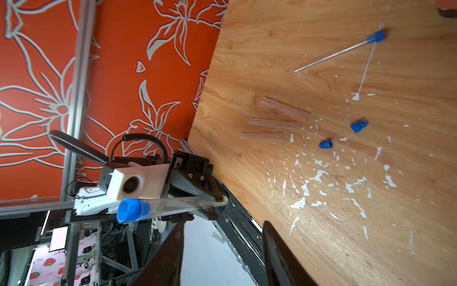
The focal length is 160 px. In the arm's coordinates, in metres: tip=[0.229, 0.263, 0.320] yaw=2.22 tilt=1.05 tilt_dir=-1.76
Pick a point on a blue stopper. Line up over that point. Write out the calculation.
Blue stopper: at (376, 37)
Going straight down, the gripper lands at: (353, 198)
Gap right in the picture ≈ 0.075 m
Gap up in the picture ≈ 0.257 m
Picture right, in the arm's axes = (cos(yaw), sin(yaw)) = (cos(2.22), sin(2.22)) = (-0.605, 0.797)
Picture up, in the arm's axes = (-sin(yaw), cos(yaw)) = (-0.797, -0.605)
Move = gap right × picture right + gap up × picture up = 0.075 × (-0.605, 0.797) + 0.257 × (-0.797, -0.605) = (-0.250, -0.096) m
Goal = tip + move = (0.229, 0.263) + (-0.250, -0.096) = (-0.021, 0.167) m
Distance to move = √((-0.250)² + (-0.096)²) = 0.268 m
Lined up before the move (within 0.02 m)? 0.268 ≥ 0.02, so no
